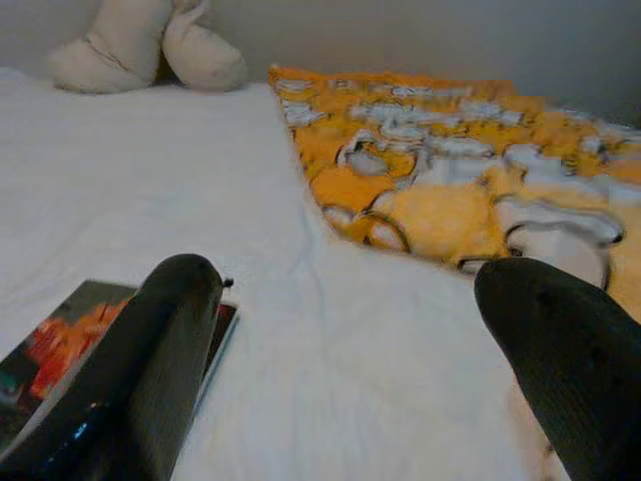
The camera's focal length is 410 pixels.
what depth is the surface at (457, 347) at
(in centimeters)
33.1 centimeters.
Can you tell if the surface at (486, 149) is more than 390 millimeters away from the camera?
Yes.
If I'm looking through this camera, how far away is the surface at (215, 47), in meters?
0.998 meters.
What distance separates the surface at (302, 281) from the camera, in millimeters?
393 millimeters.
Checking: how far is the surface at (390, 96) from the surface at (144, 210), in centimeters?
73.8 centimeters.
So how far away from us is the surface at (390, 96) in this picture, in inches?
40.5 inches.
